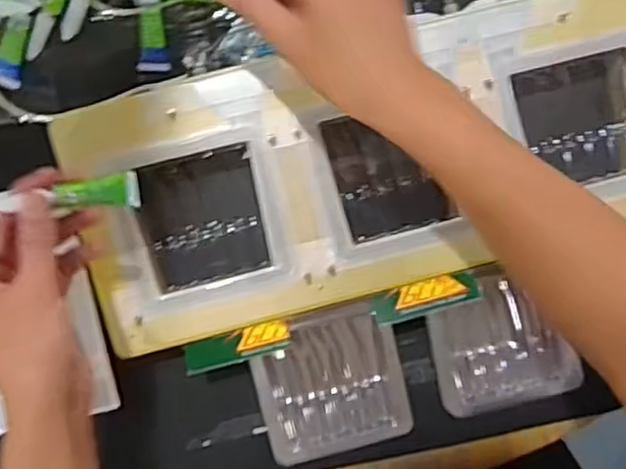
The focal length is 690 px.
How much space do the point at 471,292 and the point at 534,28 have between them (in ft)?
0.606

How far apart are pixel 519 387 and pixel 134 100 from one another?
1.123 ft

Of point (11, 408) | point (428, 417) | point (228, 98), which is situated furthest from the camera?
point (428, 417)

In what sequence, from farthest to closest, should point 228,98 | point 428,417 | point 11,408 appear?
point 428,417, point 228,98, point 11,408

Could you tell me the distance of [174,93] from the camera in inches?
18.21

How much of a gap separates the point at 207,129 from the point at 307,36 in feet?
0.381

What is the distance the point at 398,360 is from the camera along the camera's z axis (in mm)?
489

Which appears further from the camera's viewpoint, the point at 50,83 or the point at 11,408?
the point at 50,83

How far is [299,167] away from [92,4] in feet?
0.592

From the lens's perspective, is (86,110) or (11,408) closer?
(11,408)

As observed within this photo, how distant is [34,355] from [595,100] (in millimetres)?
404

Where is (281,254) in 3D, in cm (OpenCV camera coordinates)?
(-2.1, 1.4, 47.0)

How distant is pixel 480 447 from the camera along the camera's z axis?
0.525 meters

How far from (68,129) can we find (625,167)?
38.6cm

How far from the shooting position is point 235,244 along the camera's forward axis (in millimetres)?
503

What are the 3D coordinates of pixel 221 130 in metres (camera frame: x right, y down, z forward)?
(-0.060, -0.067, 0.456)

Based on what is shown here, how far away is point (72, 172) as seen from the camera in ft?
1.522

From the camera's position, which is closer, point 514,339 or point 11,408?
point 11,408

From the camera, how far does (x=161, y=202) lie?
0.472 m

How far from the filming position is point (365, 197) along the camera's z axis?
1.572ft

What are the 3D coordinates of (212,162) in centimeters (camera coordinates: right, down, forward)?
(-6.9, -4.9, 47.5)

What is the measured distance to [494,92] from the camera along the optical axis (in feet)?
1.564

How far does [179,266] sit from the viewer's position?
491mm
